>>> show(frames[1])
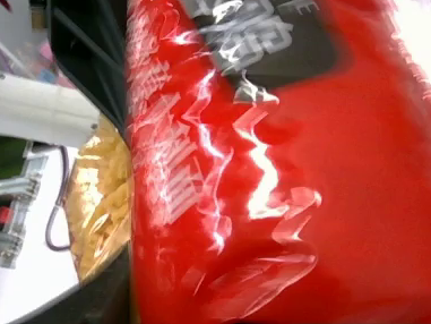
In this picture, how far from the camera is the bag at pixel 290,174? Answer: Looks like 8 cm.
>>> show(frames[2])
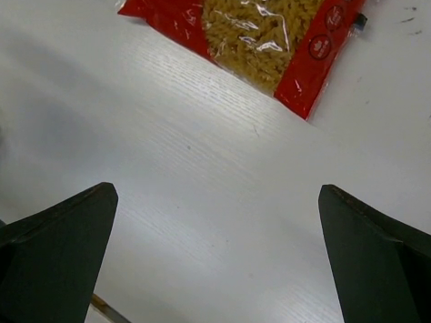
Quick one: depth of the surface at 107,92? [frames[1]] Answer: That's 18 cm.
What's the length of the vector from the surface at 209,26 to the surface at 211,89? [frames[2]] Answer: That's roughly 6 cm.
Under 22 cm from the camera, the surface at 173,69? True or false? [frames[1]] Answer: true
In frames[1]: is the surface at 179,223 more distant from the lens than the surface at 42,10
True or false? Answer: false
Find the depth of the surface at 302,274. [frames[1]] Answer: Estimated at 7 cm.
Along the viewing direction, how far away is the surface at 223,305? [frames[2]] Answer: 36 cm or so.
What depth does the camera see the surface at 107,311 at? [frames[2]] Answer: Estimated at 40 cm.
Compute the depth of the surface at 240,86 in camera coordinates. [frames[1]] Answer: Roughly 9 cm.
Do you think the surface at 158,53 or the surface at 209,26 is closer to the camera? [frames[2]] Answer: The nearer one is the surface at 209,26.
